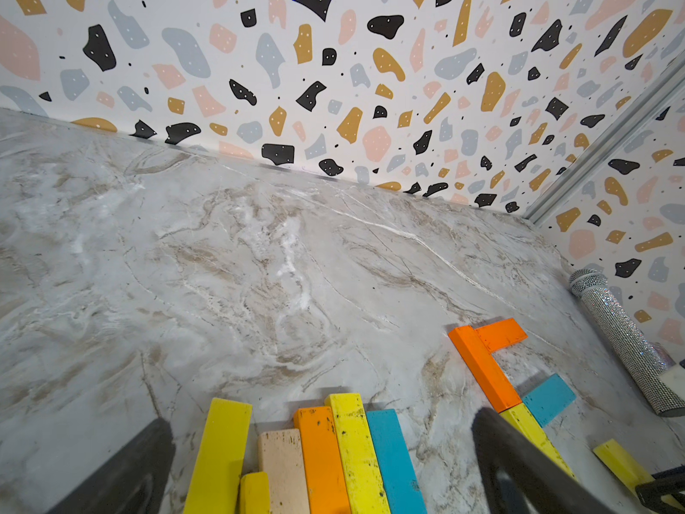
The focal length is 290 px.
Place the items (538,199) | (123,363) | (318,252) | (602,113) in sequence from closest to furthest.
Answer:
(123,363) < (318,252) < (602,113) < (538,199)

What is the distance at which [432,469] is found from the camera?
0.248 metres

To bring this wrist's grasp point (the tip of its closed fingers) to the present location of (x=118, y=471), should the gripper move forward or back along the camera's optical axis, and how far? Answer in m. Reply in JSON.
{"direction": "back", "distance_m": 0.027}

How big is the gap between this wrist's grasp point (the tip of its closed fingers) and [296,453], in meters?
0.132

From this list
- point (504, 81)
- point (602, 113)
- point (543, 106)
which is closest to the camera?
point (504, 81)

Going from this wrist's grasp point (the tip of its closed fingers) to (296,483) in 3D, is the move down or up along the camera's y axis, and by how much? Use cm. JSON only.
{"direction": "down", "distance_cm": 8.9}

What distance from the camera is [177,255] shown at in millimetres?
277

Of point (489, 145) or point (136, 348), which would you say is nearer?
point (136, 348)

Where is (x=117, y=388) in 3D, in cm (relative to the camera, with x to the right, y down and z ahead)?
(-16.0, 8.8, 18.7)

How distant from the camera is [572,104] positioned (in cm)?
60.0

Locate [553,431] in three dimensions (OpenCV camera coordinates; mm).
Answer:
(227, 178, 335)

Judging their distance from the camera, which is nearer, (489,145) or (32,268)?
(32,268)

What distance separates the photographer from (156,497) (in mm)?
78

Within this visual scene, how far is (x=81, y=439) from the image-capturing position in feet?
0.531

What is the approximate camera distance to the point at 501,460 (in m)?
0.082

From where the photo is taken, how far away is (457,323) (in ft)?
1.274

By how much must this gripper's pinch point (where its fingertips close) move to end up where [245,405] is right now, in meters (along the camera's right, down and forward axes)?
(-0.062, 0.049, 0.110)

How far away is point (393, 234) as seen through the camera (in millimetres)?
467

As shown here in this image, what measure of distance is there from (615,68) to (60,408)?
0.869 meters

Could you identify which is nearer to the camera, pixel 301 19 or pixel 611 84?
pixel 301 19

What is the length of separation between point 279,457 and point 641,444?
17.68 inches

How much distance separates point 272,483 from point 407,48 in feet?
1.686

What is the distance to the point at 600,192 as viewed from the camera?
0.697m

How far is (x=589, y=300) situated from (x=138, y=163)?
721 millimetres

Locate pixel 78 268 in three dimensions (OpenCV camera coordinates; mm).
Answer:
(-230, 9, 227)

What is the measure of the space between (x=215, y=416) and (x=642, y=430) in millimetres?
518

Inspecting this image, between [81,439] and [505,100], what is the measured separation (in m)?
0.698
